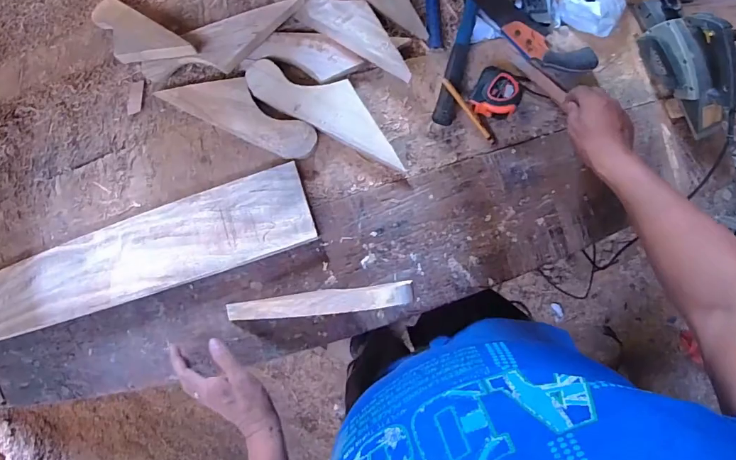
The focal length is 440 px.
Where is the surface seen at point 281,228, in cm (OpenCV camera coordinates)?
(-11.2, 0.0, 56.2)

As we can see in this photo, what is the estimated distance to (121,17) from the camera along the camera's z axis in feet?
1.770

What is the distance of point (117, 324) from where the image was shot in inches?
22.74

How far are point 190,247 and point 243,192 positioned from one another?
0.350ft

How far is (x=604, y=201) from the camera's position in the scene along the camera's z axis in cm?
63.9

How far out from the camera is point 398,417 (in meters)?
0.322

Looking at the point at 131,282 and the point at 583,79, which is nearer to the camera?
the point at 131,282

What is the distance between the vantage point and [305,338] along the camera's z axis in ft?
1.935

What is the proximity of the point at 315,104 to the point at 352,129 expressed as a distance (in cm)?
6.1

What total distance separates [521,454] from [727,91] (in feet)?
2.109

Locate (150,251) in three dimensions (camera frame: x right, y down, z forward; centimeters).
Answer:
(-30.4, 3.8, 55.4)

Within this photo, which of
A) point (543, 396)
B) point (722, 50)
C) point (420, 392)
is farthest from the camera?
point (722, 50)

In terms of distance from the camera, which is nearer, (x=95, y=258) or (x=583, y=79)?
(x=95, y=258)

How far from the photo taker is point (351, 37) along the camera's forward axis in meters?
0.566

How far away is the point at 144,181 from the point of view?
1.928ft

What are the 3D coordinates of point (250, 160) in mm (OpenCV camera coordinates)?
(-167, -93, 596)

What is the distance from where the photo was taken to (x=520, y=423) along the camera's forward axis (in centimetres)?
24.8

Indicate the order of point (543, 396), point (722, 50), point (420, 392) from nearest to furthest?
point (543, 396) < point (420, 392) < point (722, 50)

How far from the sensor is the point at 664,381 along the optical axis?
132.2 cm

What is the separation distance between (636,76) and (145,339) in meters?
0.907

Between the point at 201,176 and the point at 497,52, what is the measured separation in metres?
0.474

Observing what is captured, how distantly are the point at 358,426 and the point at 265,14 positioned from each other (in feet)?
1.692
